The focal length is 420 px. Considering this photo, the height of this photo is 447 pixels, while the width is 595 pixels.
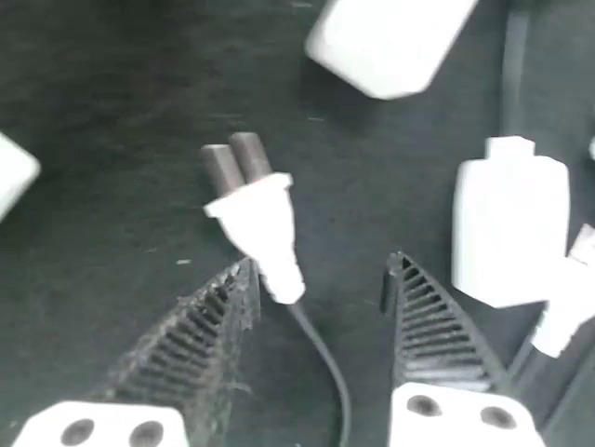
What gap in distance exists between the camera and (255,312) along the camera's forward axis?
11.8 centimetres

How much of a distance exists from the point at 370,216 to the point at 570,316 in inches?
3.58

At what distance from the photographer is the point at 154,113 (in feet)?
0.395

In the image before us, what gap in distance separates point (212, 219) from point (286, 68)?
51 mm

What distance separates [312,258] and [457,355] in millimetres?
64

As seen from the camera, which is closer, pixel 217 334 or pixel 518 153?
pixel 217 334

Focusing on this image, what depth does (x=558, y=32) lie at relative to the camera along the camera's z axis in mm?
144

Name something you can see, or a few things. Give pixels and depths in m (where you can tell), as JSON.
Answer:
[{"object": "thin black cord", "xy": [325, 358]}, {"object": "loose two-prong plug", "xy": [257, 219], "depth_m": 0.121}]

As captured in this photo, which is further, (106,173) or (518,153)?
(518,153)

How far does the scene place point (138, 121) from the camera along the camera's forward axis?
120 mm

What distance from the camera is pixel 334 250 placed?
0.145 m

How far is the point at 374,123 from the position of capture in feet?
0.449

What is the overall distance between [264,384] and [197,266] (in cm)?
5.1

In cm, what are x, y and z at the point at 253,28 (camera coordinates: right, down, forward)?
(-1.1, -5.4, 12.1)

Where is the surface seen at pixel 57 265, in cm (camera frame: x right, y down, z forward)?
(-6.9, 1.4, 12.4)

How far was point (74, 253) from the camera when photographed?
0.125 m

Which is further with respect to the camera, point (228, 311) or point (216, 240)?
point (216, 240)

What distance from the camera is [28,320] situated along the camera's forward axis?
0.414 ft
